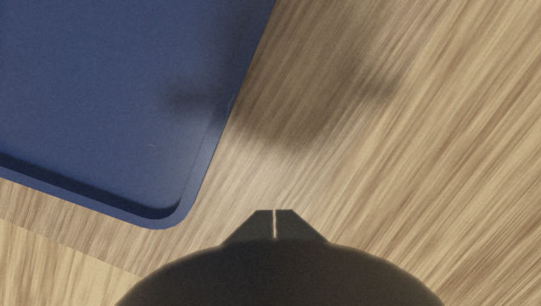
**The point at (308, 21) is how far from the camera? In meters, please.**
0.125 meters

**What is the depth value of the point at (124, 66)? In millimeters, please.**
129 millimeters

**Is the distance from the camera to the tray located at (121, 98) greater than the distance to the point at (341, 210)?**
No

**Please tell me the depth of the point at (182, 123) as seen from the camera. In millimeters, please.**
139 millimeters

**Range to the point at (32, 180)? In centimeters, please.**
14.1 centimeters

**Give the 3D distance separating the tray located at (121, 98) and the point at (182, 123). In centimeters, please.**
3.4 centimeters

